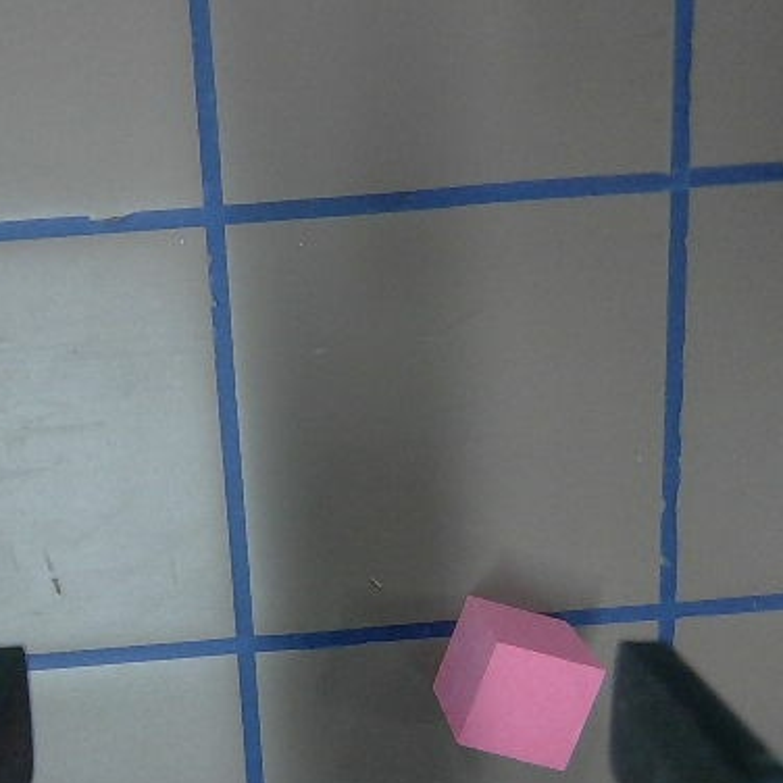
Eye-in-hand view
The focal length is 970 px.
18 cm: is the pink cube @ (517, 684) wider than that? Yes or no?
no
